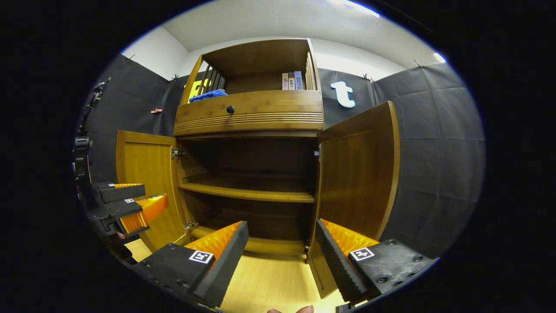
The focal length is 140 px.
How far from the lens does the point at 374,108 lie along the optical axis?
0.432ft

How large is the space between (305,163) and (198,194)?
0.636m

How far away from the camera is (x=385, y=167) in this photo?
0.122m

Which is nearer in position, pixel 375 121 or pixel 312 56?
pixel 375 121

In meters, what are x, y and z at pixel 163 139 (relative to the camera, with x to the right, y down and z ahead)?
(-0.422, -0.084, 0.375)

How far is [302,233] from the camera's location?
1.993 ft

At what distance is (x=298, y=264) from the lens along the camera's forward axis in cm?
44.2

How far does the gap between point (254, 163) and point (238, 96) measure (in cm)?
50.0

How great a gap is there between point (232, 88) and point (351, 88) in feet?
3.260

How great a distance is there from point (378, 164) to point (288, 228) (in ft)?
2.219

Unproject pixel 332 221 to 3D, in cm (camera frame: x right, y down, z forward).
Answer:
(12.0, 15.7, 26.5)

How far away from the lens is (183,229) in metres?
0.439

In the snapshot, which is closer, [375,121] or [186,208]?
[375,121]

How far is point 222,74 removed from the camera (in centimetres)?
71.5

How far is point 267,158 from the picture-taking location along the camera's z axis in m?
0.824

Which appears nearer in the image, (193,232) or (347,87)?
(193,232)

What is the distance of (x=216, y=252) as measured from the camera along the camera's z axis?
7.8 cm

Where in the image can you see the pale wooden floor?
[269, 282]
